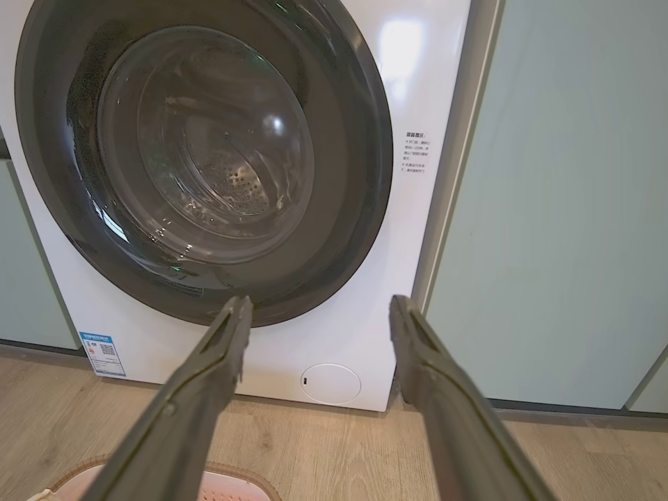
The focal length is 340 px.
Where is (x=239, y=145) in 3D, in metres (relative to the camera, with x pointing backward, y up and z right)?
(-0.458, 0.142, -0.130)

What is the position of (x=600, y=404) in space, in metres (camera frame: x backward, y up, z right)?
(-0.664, -0.296, 0.510)

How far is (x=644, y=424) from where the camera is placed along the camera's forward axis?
0.707m

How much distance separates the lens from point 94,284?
0.559 meters

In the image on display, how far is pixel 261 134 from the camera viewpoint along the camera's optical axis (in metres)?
0.446

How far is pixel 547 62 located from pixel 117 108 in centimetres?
53.8

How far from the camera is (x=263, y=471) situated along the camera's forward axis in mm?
576

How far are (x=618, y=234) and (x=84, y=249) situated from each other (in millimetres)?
788

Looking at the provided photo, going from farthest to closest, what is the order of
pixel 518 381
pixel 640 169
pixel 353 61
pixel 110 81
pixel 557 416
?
pixel 557 416 > pixel 518 381 > pixel 640 169 > pixel 110 81 > pixel 353 61

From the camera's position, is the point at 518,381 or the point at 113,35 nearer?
the point at 113,35

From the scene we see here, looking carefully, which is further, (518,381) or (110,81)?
(518,381)

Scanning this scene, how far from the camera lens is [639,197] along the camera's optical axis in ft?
1.561

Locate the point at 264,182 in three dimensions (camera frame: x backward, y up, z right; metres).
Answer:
(-0.477, 0.095, -0.098)

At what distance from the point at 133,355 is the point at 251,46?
58.9 cm

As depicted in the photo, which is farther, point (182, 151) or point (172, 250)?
point (172, 250)

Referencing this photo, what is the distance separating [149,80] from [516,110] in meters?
0.463

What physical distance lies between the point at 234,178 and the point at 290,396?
0.432m

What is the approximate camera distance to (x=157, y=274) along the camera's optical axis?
0.517m

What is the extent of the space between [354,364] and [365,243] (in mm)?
267

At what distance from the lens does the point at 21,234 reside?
0.535 meters

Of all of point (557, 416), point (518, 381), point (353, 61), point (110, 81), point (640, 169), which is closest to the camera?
point (353, 61)

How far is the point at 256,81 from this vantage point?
413 mm

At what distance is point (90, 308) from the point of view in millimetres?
589
